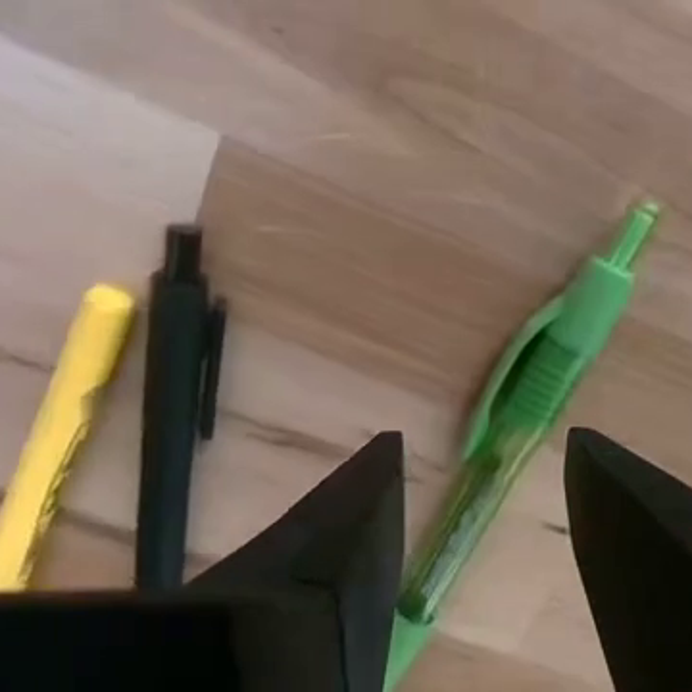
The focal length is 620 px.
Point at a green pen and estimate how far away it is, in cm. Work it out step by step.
Pixel: (550, 354)
Edge pixels: (471, 417), (532, 454)
Size in pixels = √((532 − 471)² + (454 − 417)²) = 71 px
Physical size ≈ 1.5 cm
Distance = focal length × physical size / size in pixels = 620 × 1.5 / 71 = 13.1 cm
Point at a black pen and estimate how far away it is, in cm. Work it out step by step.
Pixel: (187, 323)
Edge pixels: (142, 405), (213, 409)
Size in pixels = √((213 − 142)² + (409 − 405)²) = 71 px
Physical size ≈ 1.3 cm
Distance = focal length × physical size / size in pixels = 620 × 1.3 / 71 = 11.4 cm
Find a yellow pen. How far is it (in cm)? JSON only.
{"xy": [106, 310], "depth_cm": 11.6}
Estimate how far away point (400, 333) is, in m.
0.12
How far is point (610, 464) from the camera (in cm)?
8.7
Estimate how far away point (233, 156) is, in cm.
11.1
